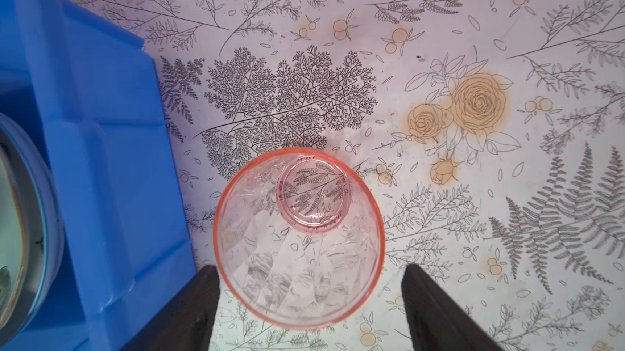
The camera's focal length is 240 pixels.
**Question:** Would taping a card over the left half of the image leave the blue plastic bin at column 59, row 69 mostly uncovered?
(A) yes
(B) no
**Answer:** (B) no

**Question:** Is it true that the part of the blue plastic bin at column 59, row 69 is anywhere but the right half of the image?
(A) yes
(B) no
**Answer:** (A) yes

